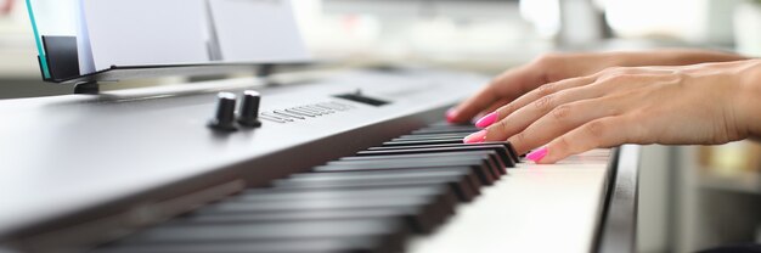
From the camera, how far is the black piano key at (x=278, y=200)?
~46.9 cm

How much does the black piano key at (x=278, y=200) measure along its longest side?
~9.0 cm

What's the actual width across the black piano key at (x=278, y=200)?
~1.0 cm

